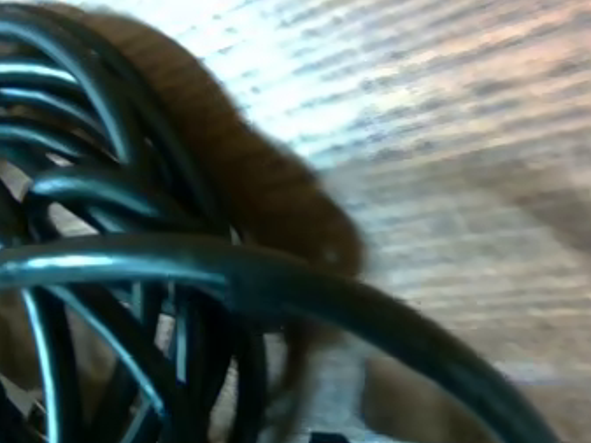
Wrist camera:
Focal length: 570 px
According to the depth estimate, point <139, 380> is 8.4 cm from the camera.
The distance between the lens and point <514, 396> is 7.2 cm.
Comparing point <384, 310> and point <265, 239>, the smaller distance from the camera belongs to point <384, 310>.
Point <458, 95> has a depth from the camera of 8.4 cm.
